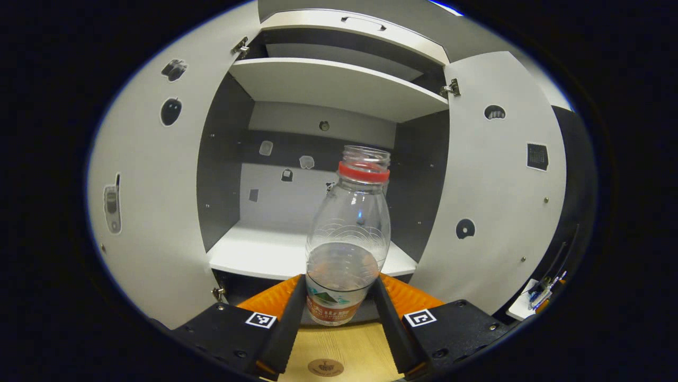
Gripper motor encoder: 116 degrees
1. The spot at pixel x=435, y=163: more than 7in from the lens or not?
yes
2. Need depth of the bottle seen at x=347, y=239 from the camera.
around 3.6in
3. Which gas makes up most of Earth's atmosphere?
Nitrogen
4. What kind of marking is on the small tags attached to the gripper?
Black and white square marker patterns
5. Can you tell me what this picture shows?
A robot gripper holds a clear plastic bottle in front of an open white and grey cabinet with stickers on its doors and back.
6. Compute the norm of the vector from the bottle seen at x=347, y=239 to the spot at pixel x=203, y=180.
around 11.7in
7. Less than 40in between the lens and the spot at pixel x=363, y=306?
yes
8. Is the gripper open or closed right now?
It is partly open, with its fingers closed around something.
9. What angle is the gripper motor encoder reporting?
The gripper motor encoder reports 116 degrees.
